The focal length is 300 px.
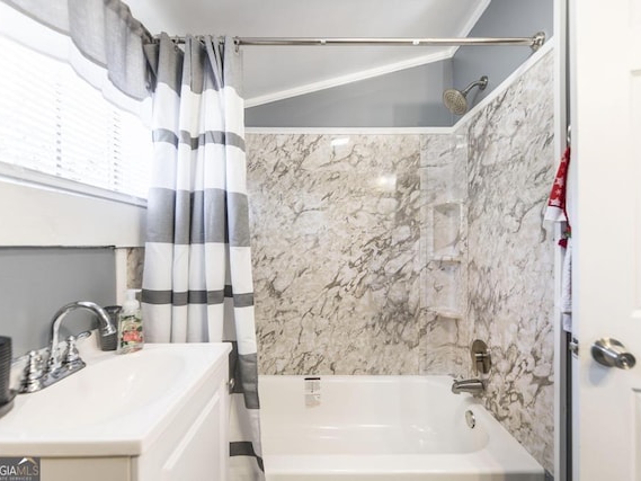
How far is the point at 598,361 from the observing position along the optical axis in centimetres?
74

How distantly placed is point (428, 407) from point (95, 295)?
5.76ft

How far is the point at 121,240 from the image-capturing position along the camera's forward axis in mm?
1096

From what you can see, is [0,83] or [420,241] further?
[420,241]

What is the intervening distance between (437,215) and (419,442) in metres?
1.32

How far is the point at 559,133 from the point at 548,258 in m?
0.43

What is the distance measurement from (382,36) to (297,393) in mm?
2129

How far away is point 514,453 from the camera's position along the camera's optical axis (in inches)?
44.0

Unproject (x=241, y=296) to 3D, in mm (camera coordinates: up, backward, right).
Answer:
(-213, -1153, -296)

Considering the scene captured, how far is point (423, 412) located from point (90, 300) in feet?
5.79

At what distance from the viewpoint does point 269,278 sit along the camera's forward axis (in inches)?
76.1

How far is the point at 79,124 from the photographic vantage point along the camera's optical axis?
944 mm

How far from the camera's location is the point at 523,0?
125cm

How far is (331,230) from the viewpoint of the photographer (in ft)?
6.32

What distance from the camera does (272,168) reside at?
1.96 m

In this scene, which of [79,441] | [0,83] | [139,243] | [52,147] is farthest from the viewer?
[139,243]

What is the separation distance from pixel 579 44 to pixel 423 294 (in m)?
1.42

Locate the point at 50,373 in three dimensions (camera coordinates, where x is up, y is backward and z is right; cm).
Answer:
(-34, -79, -68)

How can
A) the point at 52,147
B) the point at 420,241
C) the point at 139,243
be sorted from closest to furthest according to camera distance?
the point at 52,147 < the point at 139,243 < the point at 420,241

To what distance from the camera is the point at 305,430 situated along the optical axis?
1.82m

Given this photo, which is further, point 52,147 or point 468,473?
point 468,473

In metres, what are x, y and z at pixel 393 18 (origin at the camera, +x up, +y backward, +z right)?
(1.13, -1.53, 0.38)
